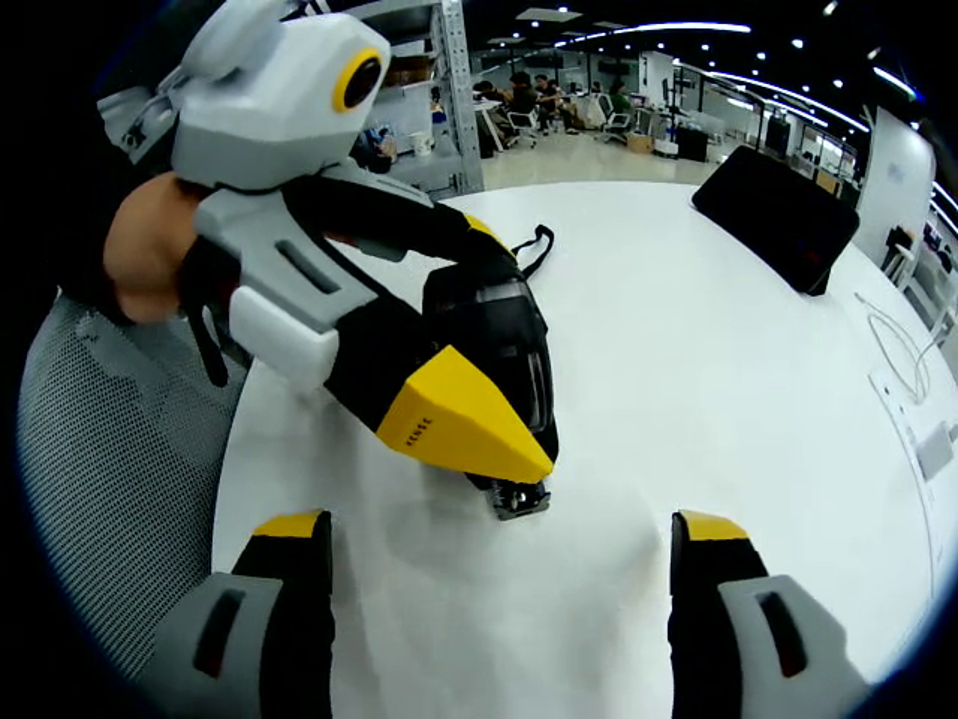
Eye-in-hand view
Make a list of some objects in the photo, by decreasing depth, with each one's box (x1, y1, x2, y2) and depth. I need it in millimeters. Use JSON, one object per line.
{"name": "white office chair", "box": [596, 94, 632, 144], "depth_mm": 3476}
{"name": "white office chair", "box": [507, 108, 539, 148], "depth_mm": 3359}
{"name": "cardboard box", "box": [627, 133, 654, 154], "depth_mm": 3250}
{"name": "metal shelf", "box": [388, 153, 463, 193], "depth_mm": 760}

